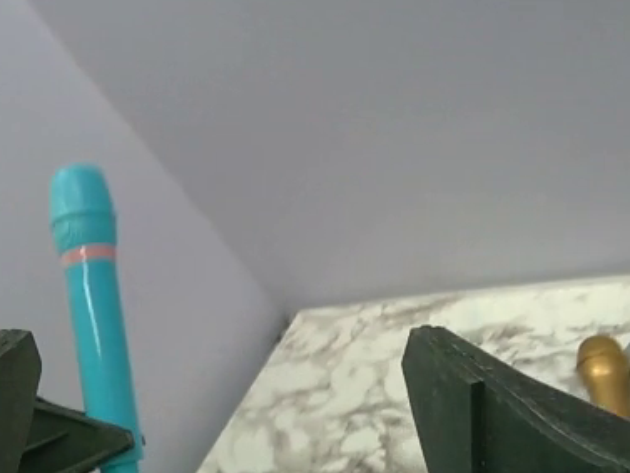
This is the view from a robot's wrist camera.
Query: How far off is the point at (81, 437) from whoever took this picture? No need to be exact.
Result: Around 0.38 m
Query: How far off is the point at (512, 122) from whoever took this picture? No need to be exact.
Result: Around 0.74 m
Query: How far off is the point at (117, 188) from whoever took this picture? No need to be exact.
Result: Around 0.98 m
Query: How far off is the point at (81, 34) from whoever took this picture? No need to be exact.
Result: Around 0.94 m
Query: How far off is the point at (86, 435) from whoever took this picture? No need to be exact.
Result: Around 0.38 m
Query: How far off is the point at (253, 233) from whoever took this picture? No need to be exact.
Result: Around 1.07 m
